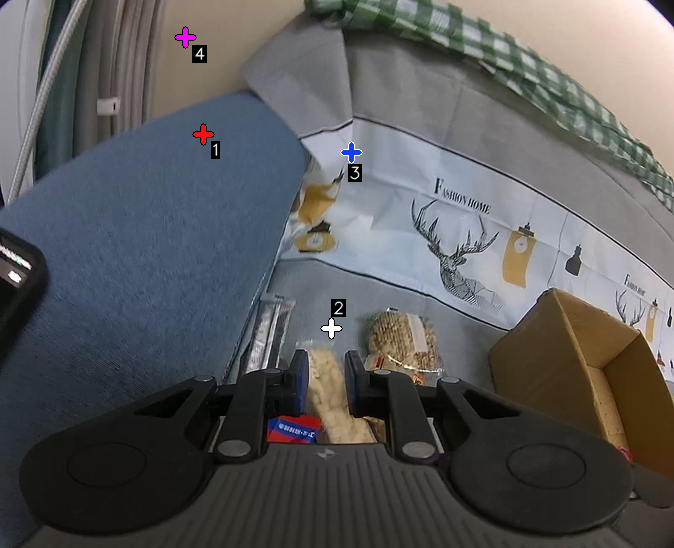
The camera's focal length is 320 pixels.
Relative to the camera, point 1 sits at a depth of 23.6 cm.
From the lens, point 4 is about 53.2 cm away.
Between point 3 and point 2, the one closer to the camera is point 2.
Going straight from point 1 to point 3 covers 28.4 cm.
